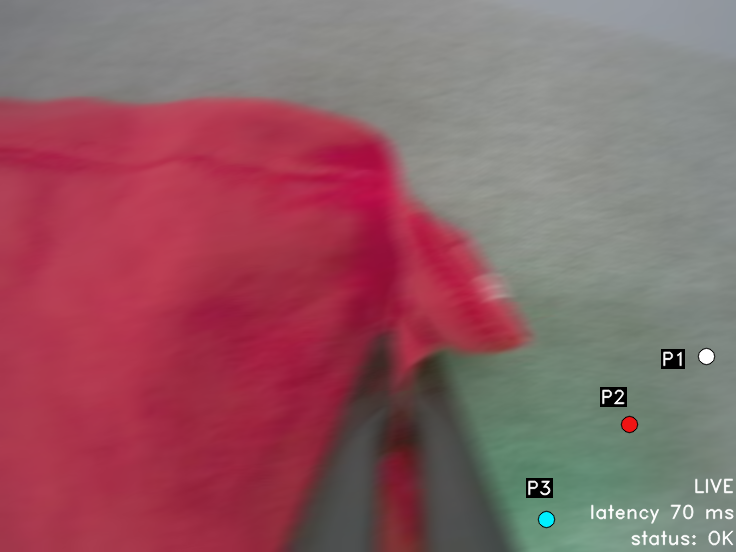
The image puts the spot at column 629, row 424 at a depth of 114 mm.
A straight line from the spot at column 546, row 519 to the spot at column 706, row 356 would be 75 mm long.
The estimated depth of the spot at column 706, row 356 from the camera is 117 mm.
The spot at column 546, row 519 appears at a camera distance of 110 mm.
